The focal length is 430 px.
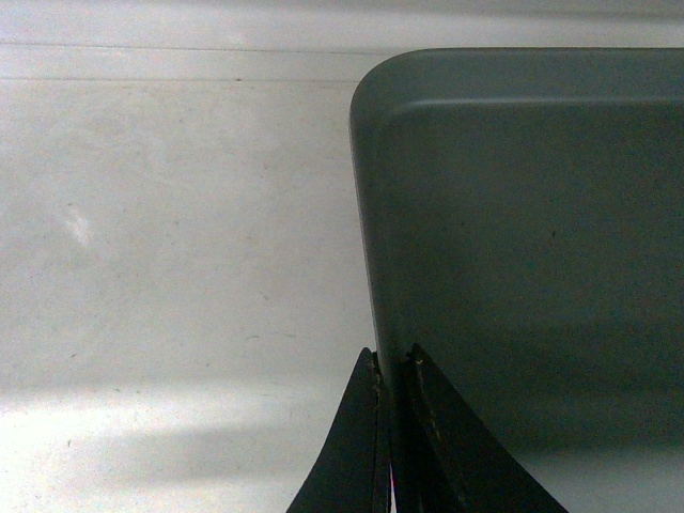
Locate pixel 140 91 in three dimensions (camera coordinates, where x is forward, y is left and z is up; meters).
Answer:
(0.278, 0.134, 0.112)

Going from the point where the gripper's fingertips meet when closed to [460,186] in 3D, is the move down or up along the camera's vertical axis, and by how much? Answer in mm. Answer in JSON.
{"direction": "up", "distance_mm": 48}

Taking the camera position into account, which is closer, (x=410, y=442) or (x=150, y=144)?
(x=410, y=442)

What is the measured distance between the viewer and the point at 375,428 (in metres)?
0.072

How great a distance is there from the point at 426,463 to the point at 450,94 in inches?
4.89

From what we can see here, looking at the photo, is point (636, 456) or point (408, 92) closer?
point (636, 456)

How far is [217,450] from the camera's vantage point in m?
0.155

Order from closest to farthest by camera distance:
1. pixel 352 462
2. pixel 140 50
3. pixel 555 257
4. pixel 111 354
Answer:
pixel 352 462, pixel 555 257, pixel 111 354, pixel 140 50

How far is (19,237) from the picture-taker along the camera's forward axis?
207 mm

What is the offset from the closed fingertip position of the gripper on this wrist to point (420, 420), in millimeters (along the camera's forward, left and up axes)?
(-18, -5, -7)

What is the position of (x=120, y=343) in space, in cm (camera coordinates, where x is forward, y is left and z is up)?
(17.8, 9.5, -3.3)

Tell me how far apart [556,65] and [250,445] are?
0.174 m

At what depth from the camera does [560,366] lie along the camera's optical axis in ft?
0.351

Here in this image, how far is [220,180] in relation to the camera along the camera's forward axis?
0.239m

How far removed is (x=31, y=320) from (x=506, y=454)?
7.72 inches

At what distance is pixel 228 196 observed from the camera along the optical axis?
23.2cm

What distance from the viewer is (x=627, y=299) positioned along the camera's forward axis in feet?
0.386

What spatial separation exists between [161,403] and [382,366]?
110mm

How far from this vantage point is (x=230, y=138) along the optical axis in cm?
26.0

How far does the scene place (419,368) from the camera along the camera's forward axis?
0.087 m

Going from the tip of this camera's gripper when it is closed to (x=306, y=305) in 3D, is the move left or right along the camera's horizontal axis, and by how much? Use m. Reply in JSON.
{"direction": "left", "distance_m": 0.027}

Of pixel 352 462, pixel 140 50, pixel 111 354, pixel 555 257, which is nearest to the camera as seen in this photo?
pixel 352 462

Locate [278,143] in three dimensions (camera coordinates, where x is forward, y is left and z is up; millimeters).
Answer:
(260, 42, 73)

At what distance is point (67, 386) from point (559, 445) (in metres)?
0.172

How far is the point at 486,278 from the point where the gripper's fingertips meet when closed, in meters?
0.040

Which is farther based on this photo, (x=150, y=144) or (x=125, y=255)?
(x=150, y=144)

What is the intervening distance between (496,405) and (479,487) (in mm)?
41
